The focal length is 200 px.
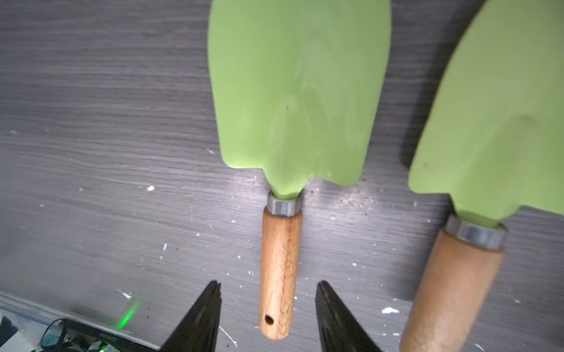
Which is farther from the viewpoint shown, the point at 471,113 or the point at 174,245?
the point at 174,245

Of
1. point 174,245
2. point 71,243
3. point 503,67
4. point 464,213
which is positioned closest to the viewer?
point 503,67

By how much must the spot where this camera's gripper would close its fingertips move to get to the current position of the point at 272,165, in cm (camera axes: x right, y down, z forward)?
(0.0, -5.6, 0.3)

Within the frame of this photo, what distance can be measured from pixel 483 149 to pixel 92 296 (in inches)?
15.82

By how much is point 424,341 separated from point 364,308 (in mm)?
45

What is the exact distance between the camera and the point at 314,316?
167 mm

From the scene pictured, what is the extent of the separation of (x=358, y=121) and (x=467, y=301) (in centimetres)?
9.4

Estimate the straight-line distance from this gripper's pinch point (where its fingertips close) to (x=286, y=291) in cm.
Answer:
2.3

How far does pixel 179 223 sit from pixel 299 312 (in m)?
0.123

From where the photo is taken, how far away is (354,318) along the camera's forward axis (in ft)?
0.227

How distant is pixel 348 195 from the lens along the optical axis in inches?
4.25

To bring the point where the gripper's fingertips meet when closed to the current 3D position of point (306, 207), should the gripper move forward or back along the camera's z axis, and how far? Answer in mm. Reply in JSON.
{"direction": "forward", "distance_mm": 23}

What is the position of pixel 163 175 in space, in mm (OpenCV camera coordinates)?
(-73, -1, 133)

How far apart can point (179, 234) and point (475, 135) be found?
0.601 feet

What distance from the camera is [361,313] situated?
151mm

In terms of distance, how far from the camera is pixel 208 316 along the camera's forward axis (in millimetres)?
75

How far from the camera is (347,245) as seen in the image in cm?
12.4

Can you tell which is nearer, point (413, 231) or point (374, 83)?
point (374, 83)

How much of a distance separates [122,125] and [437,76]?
163mm

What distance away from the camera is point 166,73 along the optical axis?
0.100 m

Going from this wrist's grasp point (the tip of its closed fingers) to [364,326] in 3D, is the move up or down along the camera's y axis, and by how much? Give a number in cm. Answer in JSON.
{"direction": "down", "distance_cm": 6.1}

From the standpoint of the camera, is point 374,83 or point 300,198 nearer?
point 374,83

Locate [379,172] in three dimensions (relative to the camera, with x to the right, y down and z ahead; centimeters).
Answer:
(5.4, -0.2, 9.8)

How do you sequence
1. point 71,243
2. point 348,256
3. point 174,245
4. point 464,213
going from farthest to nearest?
point 71,243, point 174,245, point 348,256, point 464,213

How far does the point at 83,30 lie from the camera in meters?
0.099

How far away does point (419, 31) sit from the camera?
0.071m

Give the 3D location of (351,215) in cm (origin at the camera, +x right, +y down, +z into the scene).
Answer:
(4.6, 2.1, 11.3)
